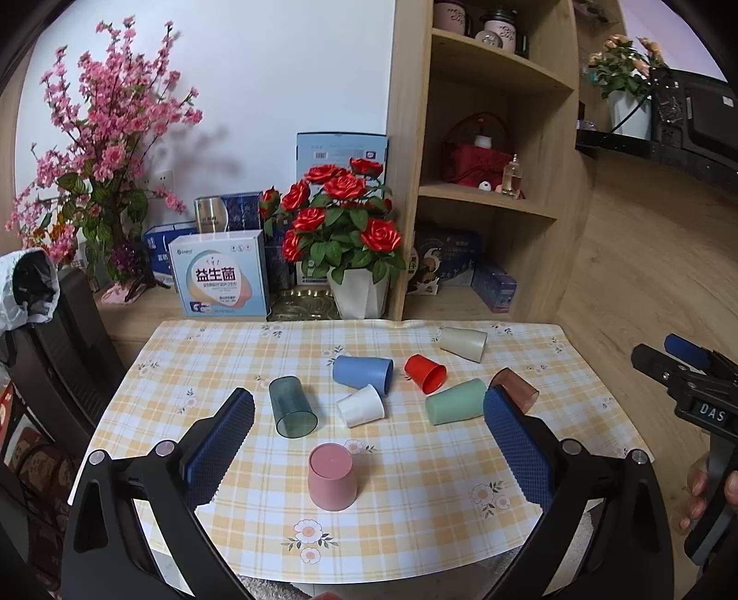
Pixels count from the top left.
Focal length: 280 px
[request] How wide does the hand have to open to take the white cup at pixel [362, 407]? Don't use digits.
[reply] three inches
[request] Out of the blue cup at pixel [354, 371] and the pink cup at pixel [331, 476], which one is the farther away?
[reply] the blue cup
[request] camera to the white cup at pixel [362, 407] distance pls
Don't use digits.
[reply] eighteen inches
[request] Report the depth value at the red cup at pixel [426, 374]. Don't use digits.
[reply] twenty inches
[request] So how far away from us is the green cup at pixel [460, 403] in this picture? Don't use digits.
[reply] eighteen inches
